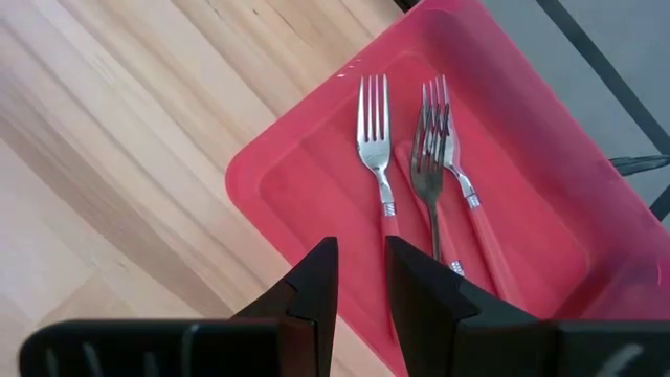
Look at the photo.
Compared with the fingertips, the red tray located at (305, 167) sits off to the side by 3 cm to the left.
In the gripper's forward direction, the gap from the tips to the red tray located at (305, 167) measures 14 cm.
